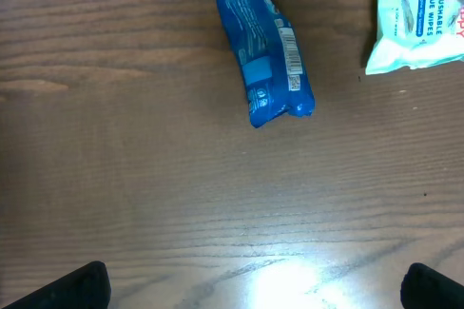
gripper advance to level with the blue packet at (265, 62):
17cm
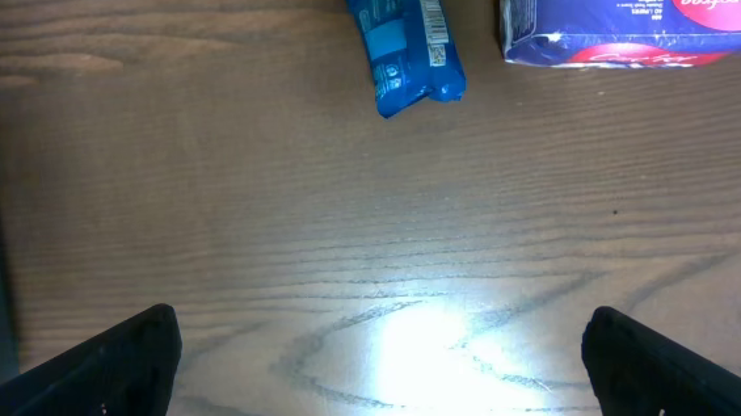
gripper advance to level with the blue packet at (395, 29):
17cm
